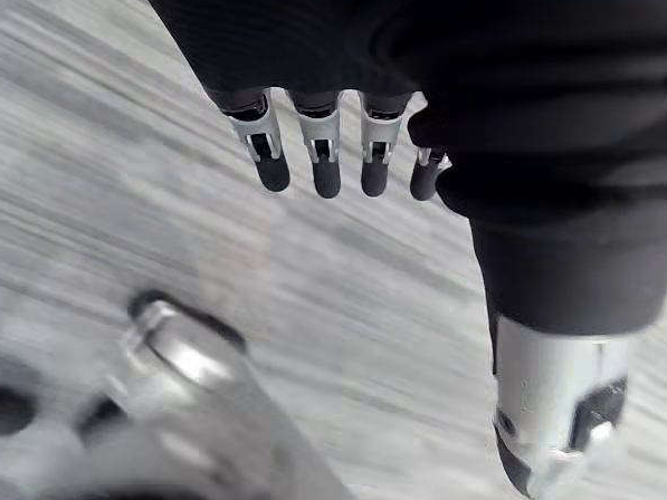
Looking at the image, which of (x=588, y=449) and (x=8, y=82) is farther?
(x=8, y=82)

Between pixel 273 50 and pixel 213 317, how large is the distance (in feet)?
1.66

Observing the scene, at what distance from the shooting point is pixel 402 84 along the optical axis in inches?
3.36

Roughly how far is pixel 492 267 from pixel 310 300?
523mm

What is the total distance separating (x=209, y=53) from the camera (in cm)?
8.5

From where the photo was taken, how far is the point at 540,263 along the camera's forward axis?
0.195 ft

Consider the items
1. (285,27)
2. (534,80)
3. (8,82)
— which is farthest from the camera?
(8,82)

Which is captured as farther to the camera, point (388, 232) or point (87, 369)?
point (388, 232)

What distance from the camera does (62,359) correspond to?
1.596 ft

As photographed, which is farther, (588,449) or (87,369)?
(87,369)

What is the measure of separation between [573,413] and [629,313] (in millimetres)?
25

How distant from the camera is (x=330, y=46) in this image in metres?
0.07

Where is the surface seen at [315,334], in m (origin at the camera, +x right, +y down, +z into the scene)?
(-0.030, 0.149, 0.587)

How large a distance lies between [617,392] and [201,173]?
54.7cm

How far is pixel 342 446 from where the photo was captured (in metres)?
0.61

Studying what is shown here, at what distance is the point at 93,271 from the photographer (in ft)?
1.62

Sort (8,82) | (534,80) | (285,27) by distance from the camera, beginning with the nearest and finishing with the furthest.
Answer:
(534,80) → (285,27) → (8,82)

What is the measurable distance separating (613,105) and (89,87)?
0.61m

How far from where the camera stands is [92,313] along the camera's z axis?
49.3 cm

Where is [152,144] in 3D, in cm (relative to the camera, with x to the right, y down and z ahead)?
(-26.0, -15.2, 50.9)

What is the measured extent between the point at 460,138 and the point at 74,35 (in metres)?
0.62

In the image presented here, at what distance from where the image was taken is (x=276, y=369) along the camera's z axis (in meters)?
0.56

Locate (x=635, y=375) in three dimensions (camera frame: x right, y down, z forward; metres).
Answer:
(0.832, 0.346, 0.865)
